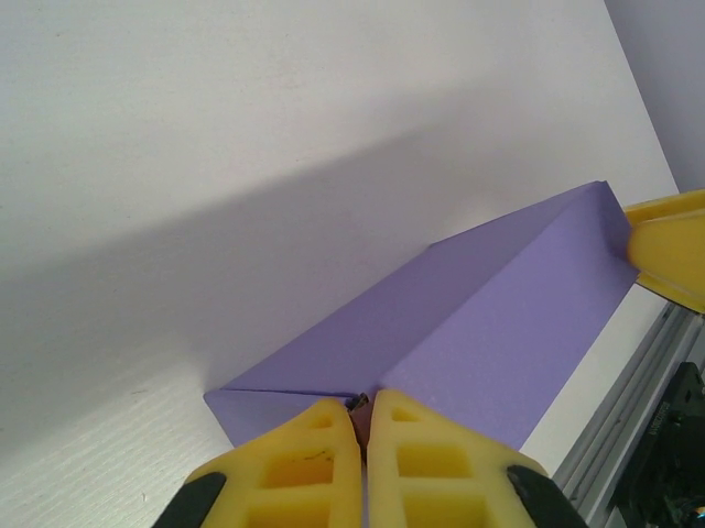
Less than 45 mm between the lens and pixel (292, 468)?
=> no
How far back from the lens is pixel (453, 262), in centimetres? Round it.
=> 17
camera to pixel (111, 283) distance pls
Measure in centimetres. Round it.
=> 15
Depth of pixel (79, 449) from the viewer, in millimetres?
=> 133
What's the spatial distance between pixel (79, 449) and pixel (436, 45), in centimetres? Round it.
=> 28
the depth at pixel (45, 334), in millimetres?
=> 132
